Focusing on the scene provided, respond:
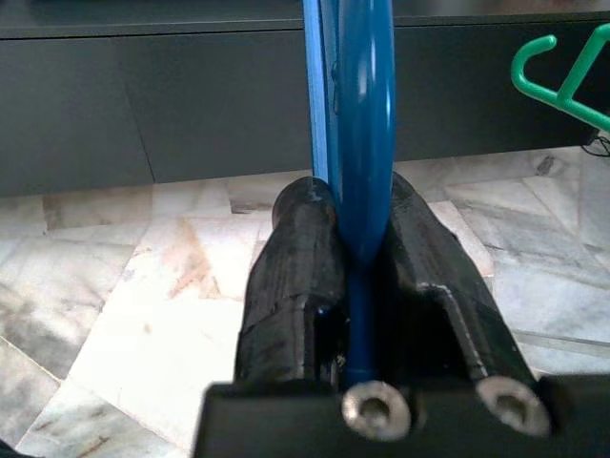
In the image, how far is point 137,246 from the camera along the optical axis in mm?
1043

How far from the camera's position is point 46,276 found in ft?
3.138

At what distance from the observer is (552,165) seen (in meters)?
1.311

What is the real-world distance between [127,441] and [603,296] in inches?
45.84

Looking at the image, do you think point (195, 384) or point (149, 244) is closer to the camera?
point (195, 384)

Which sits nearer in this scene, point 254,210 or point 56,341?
point 56,341

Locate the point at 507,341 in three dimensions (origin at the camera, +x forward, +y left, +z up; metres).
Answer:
(0.069, -0.037, -0.021)

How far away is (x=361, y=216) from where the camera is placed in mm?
63

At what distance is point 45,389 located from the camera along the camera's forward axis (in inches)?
30.28

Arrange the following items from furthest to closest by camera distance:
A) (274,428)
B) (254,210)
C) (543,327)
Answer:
(254,210), (543,327), (274,428)

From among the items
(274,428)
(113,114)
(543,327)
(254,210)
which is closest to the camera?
(274,428)

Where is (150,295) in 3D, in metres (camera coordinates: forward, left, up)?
(0.932, 0.377, -0.165)

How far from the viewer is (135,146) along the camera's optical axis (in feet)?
2.615

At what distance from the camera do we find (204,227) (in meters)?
1.109

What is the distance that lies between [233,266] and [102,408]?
0.419 metres

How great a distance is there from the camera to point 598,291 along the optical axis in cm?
100.4

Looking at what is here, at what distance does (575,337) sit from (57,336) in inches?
46.61

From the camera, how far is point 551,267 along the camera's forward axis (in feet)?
3.468

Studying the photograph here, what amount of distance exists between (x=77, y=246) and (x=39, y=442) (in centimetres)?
49.0

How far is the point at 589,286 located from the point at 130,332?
116.3cm

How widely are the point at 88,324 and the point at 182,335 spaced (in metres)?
0.218

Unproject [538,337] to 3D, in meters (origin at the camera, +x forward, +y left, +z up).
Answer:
(0.892, -0.544, -0.256)

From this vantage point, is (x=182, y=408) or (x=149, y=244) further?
(x=149, y=244)
